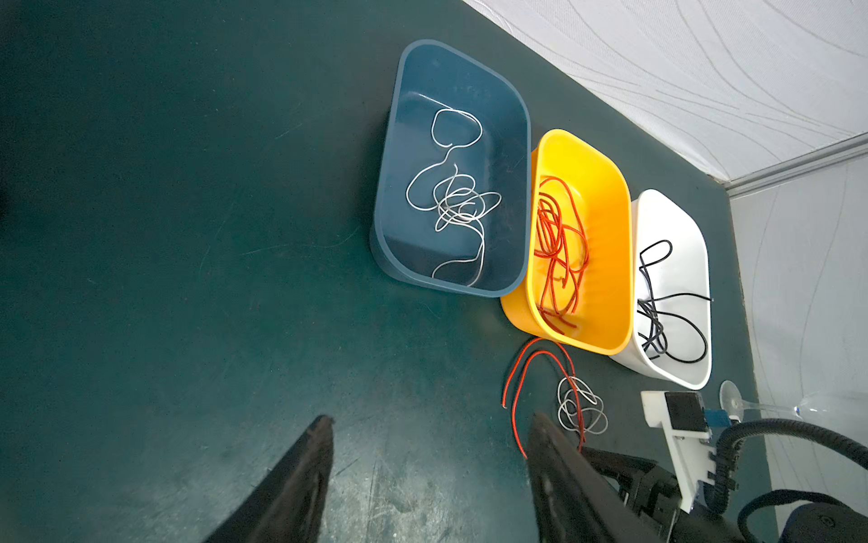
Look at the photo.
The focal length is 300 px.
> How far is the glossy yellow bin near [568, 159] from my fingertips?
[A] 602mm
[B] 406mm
B
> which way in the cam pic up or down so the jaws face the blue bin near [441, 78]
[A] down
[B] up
B
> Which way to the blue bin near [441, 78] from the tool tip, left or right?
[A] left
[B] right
B
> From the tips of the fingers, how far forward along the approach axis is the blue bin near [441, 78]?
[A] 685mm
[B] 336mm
B
